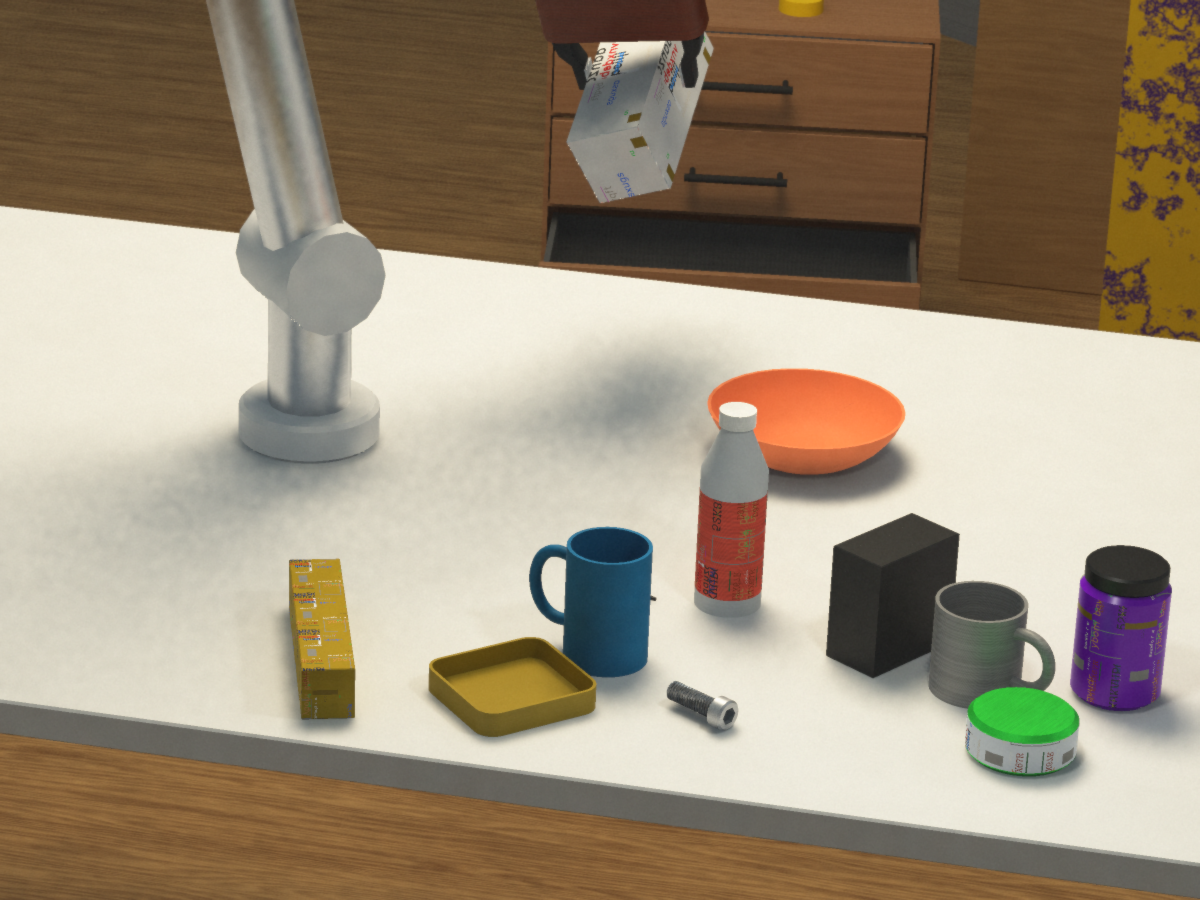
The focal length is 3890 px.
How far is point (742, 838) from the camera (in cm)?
445.0
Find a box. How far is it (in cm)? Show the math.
Position in the image: (634, 117)
Endpoints: (607, 201), (656, 41)
Apparent size = √((656 − 607)² + (201 − 41)²) = 167 px
Physical size ≈ 15.1 cm
Depth = focal length × physical size ÷ apparent size = 3890 × 15.1 ÷ 167 = 351.7 cm
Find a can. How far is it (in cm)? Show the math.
Position in the image: (1022, 731)
Endpoints: (966, 726), (1077, 737)
Apparent size = √((1077 − 966)² + (737 − 726)²) = 112 px
Physical size ≈ 8.4 cm
Depth = focal length × physical size ÷ apparent size = 3890 × 8.4 ÷ 112 = 291.8 cm
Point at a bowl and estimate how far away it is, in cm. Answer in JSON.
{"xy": [813, 417], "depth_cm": 349.0}
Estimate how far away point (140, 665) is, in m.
3.04
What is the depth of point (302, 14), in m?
7.09
